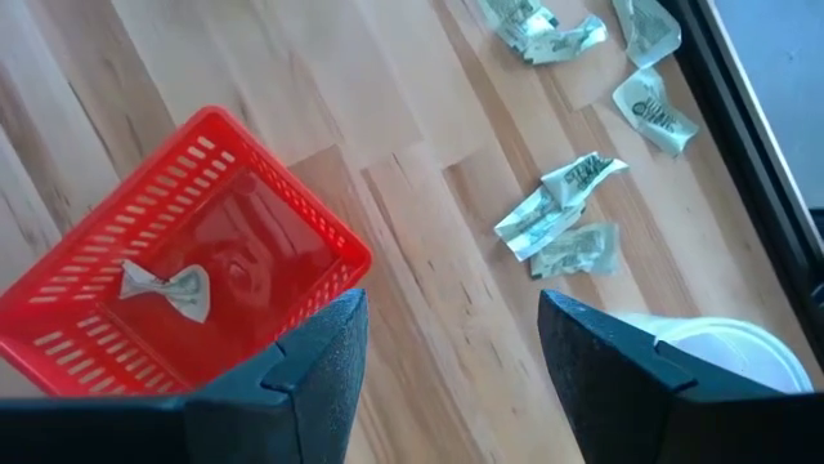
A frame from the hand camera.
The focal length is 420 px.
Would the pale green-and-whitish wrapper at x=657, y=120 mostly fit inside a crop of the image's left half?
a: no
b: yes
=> a
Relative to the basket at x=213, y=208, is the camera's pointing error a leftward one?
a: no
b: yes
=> a
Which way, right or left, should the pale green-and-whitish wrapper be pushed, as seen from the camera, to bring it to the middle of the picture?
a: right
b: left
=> b
